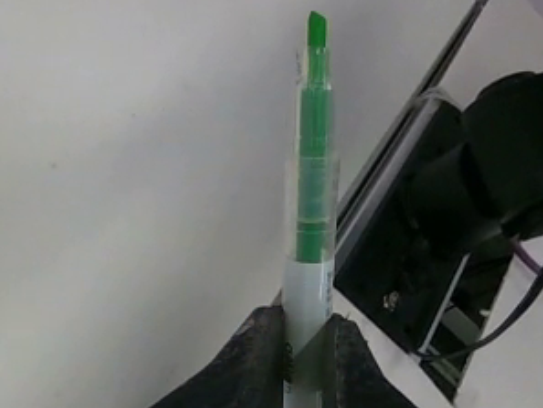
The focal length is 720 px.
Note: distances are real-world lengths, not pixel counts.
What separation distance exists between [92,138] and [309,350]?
282 millimetres

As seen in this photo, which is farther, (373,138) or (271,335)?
(373,138)

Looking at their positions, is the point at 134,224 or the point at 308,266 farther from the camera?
the point at 134,224

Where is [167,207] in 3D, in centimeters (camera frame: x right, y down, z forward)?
(-5.6, 0.3, 40.0)

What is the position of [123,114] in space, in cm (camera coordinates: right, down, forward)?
(-8.1, -4.9, 41.0)

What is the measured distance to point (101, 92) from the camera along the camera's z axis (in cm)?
40.9

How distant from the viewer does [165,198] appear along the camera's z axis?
402 mm

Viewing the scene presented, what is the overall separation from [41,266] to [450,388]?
0.26m

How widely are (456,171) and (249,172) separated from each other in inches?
4.94

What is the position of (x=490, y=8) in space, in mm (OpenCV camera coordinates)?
(194, -172, 629)

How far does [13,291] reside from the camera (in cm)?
34.3

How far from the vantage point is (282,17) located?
1.655 feet

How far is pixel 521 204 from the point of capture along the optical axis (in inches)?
14.99

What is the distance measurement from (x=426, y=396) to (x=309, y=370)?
12.61 inches

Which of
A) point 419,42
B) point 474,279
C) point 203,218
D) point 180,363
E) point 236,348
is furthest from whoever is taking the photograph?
point 419,42

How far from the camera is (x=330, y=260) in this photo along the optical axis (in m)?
0.14

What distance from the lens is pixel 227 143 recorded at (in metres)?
0.44

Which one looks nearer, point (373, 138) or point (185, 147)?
point (185, 147)

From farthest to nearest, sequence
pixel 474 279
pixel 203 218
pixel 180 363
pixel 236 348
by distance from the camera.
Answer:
pixel 474 279
pixel 203 218
pixel 180 363
pixel 236 348

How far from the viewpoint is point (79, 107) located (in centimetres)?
39.8

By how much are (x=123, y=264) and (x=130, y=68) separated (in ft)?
0.39

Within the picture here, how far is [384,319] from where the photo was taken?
0.43 meters

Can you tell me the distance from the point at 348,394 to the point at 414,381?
35.7 cm
